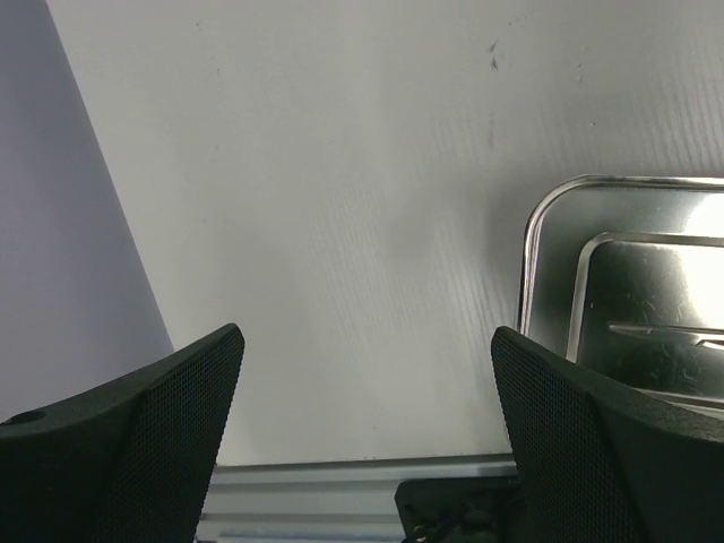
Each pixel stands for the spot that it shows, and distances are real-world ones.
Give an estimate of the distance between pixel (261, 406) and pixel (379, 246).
roughly 16.6 cm
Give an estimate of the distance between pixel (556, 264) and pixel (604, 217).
roughly 3.5 cm
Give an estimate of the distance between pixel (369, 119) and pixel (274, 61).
roughly 7.2 cm
